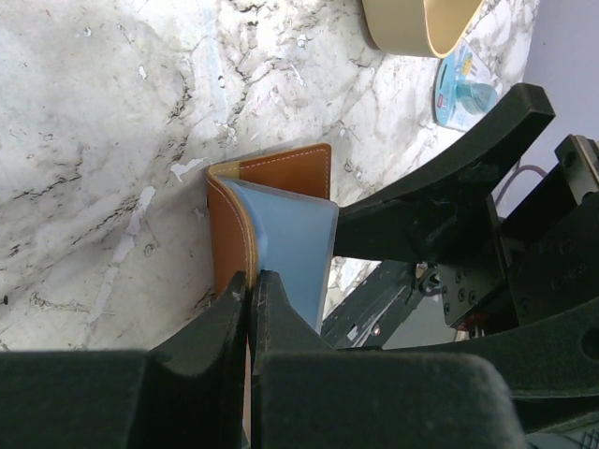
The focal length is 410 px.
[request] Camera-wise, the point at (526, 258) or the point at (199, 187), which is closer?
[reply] the point at (526, 258)
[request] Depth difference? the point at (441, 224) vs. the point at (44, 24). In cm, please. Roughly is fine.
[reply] 8 cm
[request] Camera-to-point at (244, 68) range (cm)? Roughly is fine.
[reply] 19 cm
